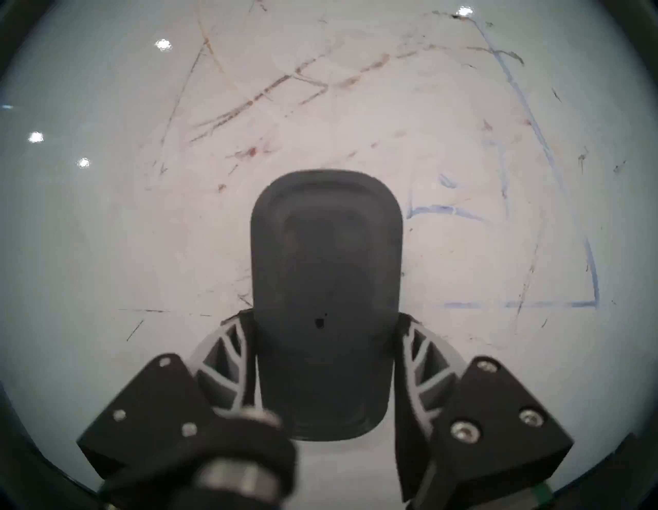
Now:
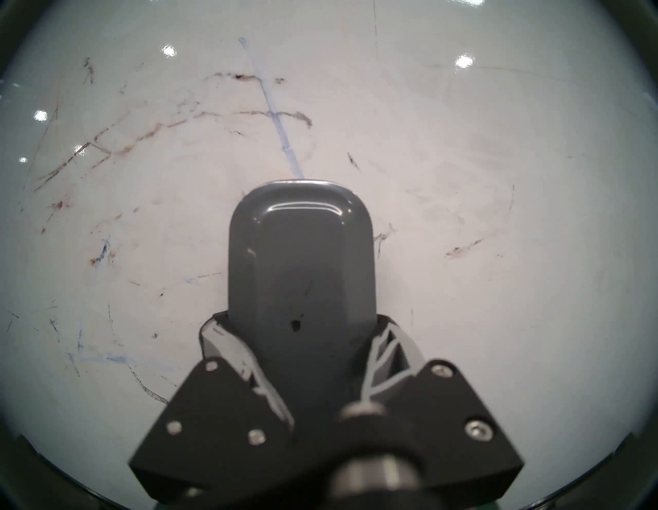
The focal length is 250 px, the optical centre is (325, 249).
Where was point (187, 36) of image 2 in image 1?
out of view
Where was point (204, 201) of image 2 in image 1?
[450, 130]
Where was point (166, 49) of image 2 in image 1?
out of view
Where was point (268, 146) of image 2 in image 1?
[497, 78]
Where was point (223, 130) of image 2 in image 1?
[456, 63]
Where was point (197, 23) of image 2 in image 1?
out of view
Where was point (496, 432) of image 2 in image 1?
on the gripper
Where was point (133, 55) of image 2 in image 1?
out of view
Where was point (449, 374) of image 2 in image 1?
on the gripper
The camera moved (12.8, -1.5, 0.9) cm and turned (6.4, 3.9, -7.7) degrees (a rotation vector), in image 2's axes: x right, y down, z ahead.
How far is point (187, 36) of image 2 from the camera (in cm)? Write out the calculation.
In image 1: out of view, so can't triangulate
Depth ≈ 12.1 cm
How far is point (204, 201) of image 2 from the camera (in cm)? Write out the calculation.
In image 1: (450, 130)
Lens distortion: too large to triangulate
Depth ≈ 12.7 cm
